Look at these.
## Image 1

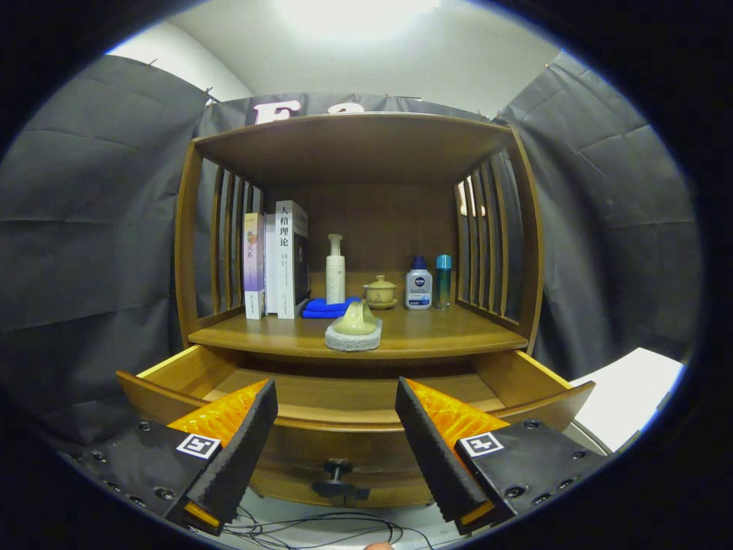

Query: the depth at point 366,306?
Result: 37.1 centimeters
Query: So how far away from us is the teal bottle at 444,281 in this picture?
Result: 57.6 centimeters
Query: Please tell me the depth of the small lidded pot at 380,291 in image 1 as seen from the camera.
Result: 56.8 centimeters
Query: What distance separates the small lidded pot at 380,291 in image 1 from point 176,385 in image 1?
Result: 46.1 centimeters
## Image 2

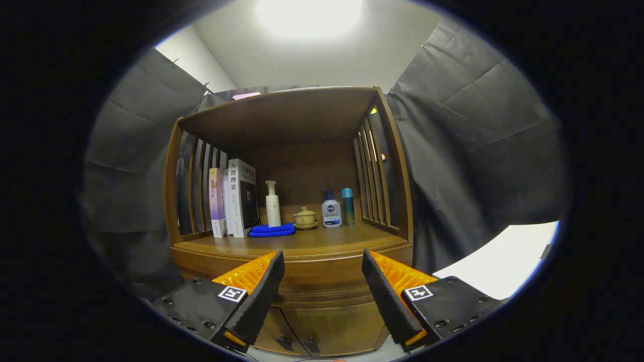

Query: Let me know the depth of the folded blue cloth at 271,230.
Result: 44.5 centimeters
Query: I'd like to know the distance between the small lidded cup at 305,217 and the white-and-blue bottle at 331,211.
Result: 8.9 centimeters
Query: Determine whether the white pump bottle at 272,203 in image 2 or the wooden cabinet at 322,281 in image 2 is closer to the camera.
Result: The wooden cabinet
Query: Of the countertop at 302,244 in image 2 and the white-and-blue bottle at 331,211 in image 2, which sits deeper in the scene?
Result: The white-and-blue bottle
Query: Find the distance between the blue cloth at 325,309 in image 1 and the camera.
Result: 49.4 centimeters
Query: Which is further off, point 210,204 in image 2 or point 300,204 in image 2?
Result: Point 300,204 in image 2
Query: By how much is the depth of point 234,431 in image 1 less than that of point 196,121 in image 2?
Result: 23.2 centimeters
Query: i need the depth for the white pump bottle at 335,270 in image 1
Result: 55.6 centimeters
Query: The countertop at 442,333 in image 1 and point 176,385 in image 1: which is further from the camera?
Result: The countertop at 442,333 in image 1
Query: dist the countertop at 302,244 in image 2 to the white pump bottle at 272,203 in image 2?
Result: 21.8 centimeters
